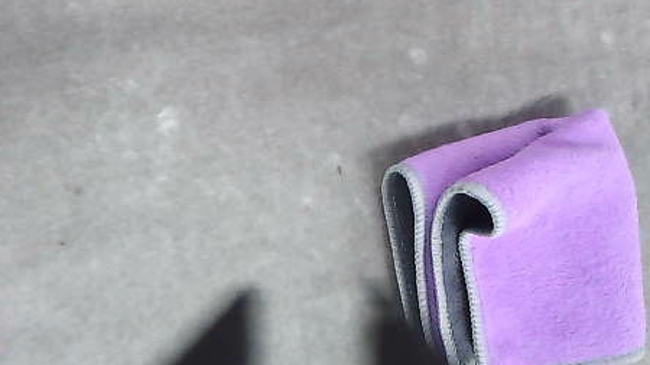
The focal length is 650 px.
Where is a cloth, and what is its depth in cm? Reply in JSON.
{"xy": [514, 220], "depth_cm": 28.4}
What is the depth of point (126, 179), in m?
0.26
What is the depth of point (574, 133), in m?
0.32
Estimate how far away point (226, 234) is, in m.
0.27
